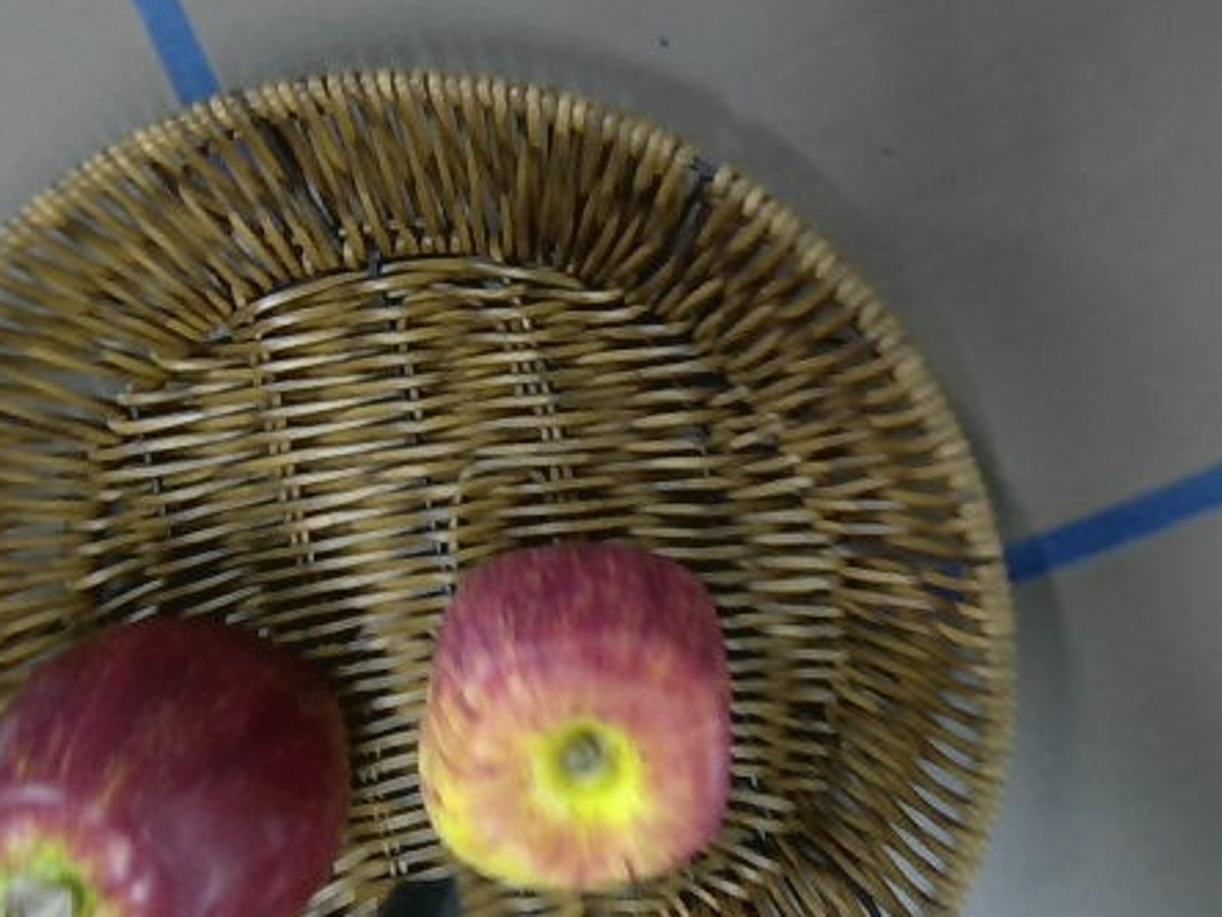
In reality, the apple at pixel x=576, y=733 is 6 centimetres wide.
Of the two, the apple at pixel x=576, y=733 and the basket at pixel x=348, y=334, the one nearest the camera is the apple.
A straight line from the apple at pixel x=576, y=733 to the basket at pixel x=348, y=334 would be 11 centimetres long.
